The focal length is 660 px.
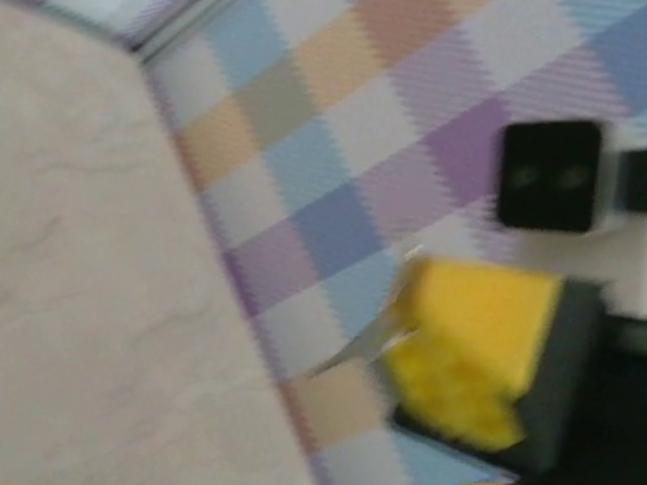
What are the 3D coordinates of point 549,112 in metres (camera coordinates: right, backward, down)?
(0.222, -0.693, -0.128)

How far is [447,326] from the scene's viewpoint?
0.176 meters

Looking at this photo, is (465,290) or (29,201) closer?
(465,290)

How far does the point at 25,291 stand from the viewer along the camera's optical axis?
469 millimetres

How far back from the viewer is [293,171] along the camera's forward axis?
2.616 ft

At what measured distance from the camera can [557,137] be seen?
0.828 feet

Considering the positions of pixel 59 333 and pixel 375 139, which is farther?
pixel 375 139

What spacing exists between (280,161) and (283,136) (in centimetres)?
3.1

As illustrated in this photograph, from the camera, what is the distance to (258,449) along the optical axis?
2.094ft

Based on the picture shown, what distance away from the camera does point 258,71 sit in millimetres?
818

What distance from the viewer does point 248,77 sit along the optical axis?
0.824 metres

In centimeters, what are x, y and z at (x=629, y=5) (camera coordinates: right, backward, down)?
(28.6, -67.0, -22.3)

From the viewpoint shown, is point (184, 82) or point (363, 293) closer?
point (363, 293)

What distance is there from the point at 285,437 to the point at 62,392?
0.969 ft

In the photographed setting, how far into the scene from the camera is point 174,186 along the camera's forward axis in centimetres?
74.3

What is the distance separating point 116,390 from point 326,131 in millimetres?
409

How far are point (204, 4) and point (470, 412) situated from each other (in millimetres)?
737

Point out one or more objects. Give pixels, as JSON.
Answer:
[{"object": "key", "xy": [353, 353]}]
